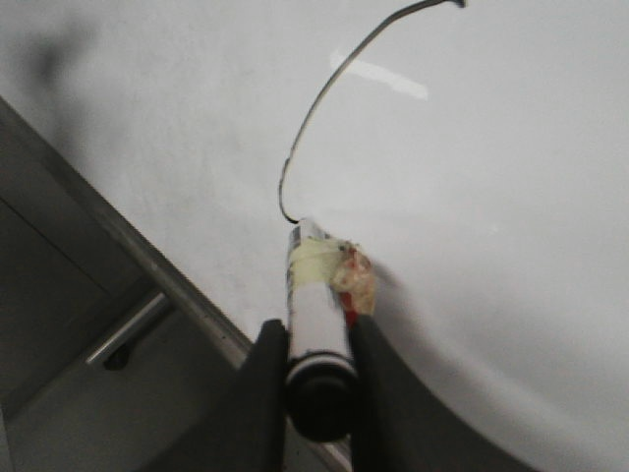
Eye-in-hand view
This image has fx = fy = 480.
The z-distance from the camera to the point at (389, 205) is 0.19 meters.
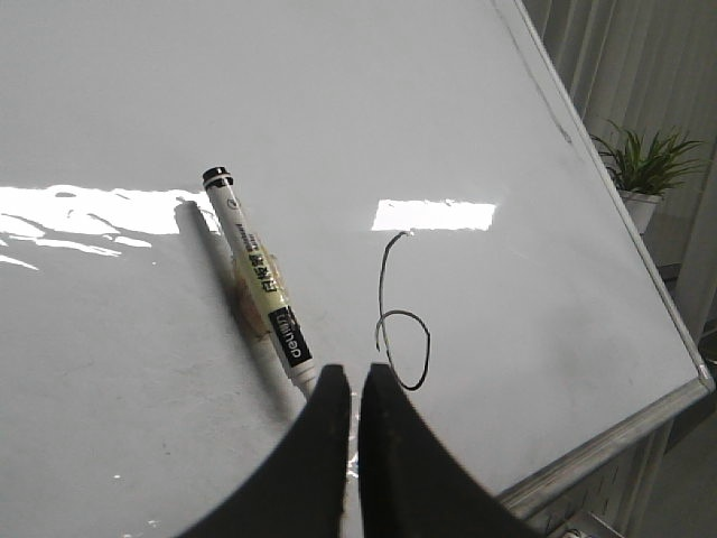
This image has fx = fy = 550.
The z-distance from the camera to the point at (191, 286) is 0.27 meters.
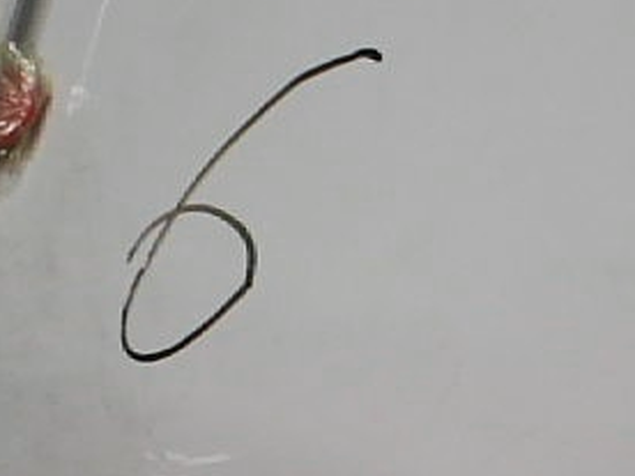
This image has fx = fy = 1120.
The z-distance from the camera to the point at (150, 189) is 0.36 meters.
